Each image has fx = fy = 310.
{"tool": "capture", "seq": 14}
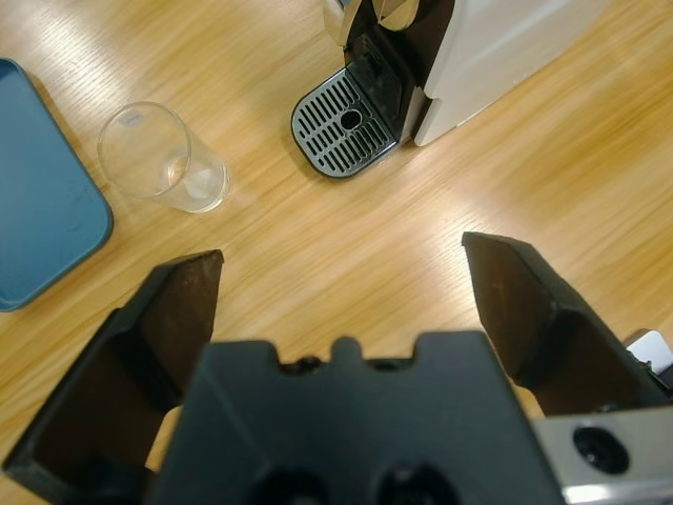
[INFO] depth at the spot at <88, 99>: 31.4 centimetres
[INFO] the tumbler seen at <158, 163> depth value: 31.2 centimetres
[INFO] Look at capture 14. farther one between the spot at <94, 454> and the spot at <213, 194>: the spot at <213, 194>
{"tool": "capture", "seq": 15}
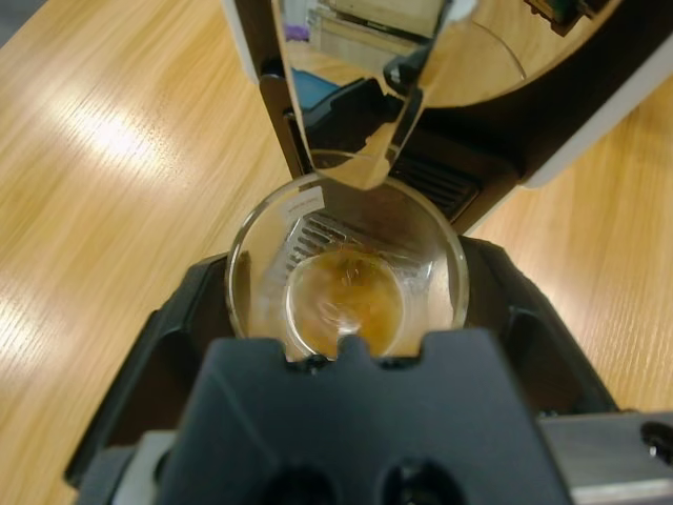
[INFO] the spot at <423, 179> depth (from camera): 10.5 centimetres
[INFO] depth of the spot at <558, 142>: 7.8 centimetres
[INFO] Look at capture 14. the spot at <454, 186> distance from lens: 30.6 centimetres
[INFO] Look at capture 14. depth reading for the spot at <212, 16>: 30.9 centimetres
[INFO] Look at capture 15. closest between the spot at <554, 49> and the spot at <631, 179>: the spot at <554, 49>
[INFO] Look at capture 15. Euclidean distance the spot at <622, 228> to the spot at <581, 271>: 4.8 centimetres
